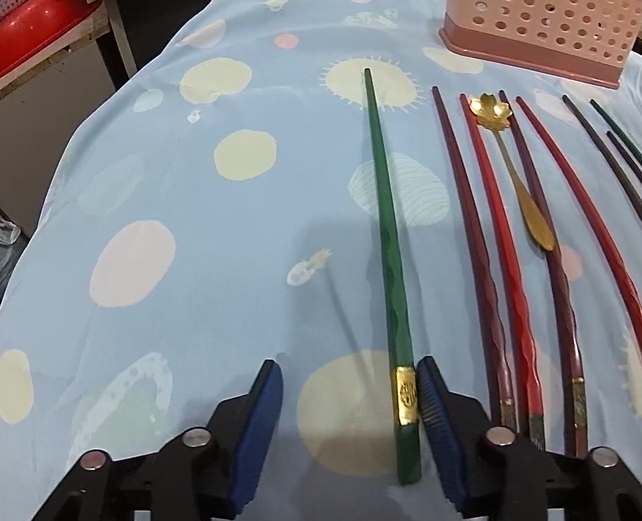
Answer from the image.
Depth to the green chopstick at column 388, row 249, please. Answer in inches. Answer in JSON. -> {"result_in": 5.9}
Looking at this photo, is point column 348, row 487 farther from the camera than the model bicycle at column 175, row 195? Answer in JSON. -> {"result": null}
